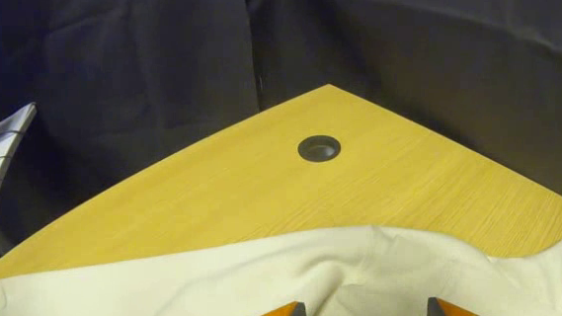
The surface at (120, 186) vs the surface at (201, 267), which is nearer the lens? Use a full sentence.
For the surface at (120, 186) versus the surface at (201, 267), closer to the camera is the surface at (201, 267).
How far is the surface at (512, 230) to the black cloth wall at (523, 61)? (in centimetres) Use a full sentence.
A straight line from the surface at (512, 230) to the black cloth wall at (523, 61) would be 20.7 cm long.
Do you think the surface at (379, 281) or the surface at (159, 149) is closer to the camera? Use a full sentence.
Looking at the surface at (379, 281) and the surface at (159, 149), the camera sits closer to the surface at (379, 281).
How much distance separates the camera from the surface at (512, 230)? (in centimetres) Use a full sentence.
As far as I can tell, the surface at (512, 230) is 24.8 cm from the camera.
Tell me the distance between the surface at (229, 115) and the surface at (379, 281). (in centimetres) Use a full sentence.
Between the surface at (229, 115) and the surface at (379, 281), the distance is 63.3 cm.
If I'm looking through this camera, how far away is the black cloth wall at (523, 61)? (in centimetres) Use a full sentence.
The black cloth wall at (523, 61) lies at roughly 24.6 cm from the camera.
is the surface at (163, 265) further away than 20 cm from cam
yep
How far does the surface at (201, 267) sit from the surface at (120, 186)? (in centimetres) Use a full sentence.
distance from the surface at (120, 186) to the surface at (201, 267) is roughly 21.1 cm
